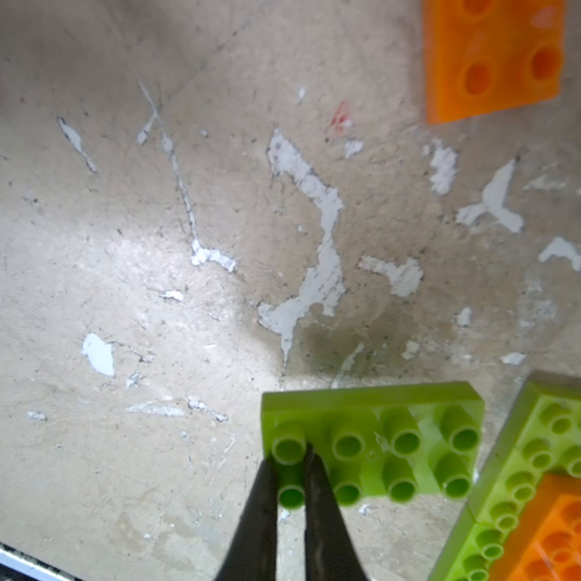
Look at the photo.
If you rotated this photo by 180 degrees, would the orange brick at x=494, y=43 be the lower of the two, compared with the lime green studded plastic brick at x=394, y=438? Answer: yes
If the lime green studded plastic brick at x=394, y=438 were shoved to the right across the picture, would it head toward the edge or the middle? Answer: the edge
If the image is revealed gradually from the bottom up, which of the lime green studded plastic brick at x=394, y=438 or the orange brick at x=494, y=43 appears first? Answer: the lime green studded plastic brick
